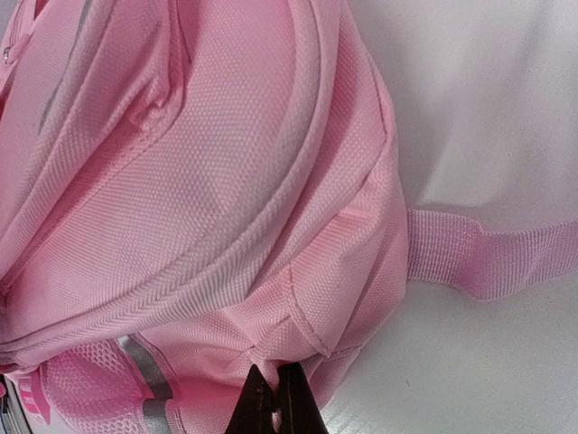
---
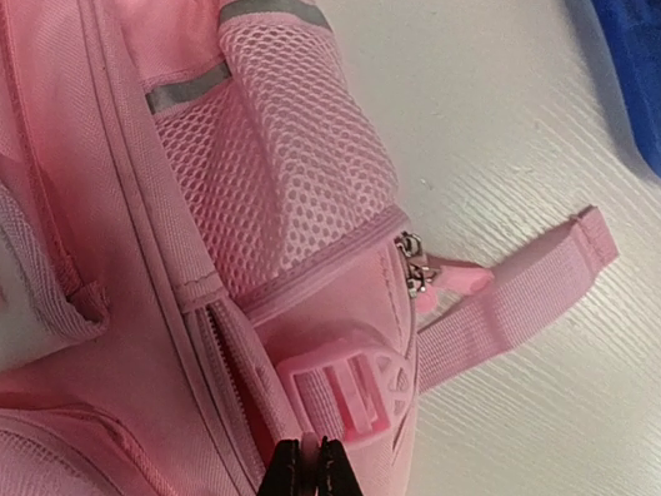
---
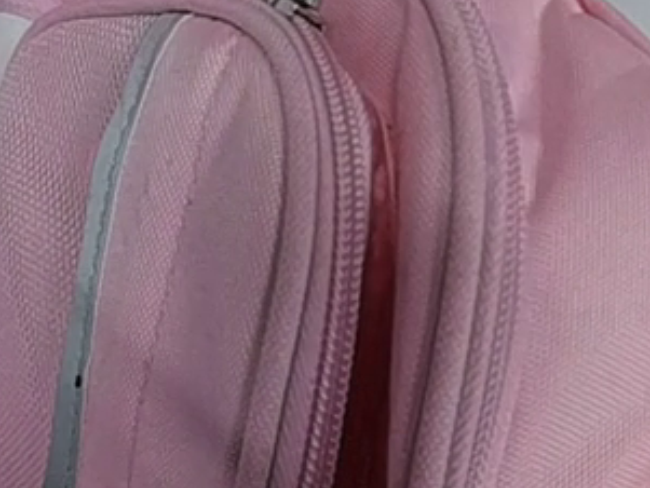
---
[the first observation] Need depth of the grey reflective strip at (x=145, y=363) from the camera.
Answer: about 10.4 cm
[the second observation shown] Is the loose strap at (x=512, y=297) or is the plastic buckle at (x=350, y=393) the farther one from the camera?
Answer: the loose strap
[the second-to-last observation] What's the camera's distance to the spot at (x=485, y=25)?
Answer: about 15.6 cm
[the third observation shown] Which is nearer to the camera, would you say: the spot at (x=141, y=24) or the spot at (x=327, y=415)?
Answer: the spot at (x=327, y=415)
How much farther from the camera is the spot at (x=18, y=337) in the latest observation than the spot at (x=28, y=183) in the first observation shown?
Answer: 6.7 cm
